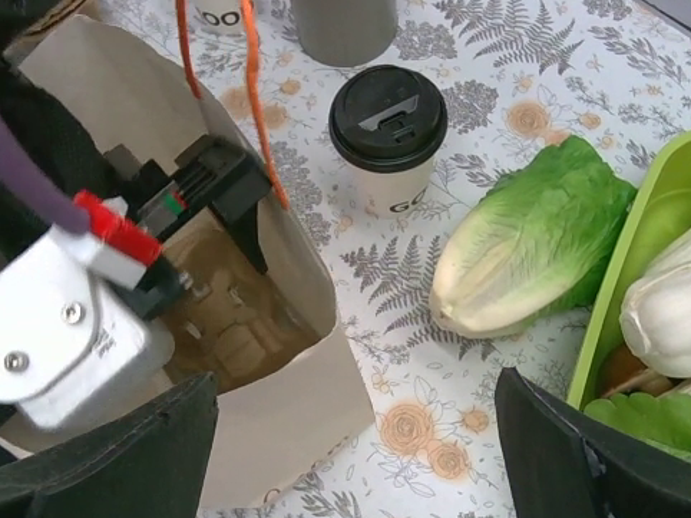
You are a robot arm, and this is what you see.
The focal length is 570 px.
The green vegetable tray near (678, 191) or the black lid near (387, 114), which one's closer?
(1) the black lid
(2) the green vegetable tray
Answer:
(1)
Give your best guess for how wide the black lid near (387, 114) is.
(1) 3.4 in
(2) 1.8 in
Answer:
(1)
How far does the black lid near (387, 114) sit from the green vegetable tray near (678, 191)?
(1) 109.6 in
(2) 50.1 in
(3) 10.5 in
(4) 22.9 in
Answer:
(3)
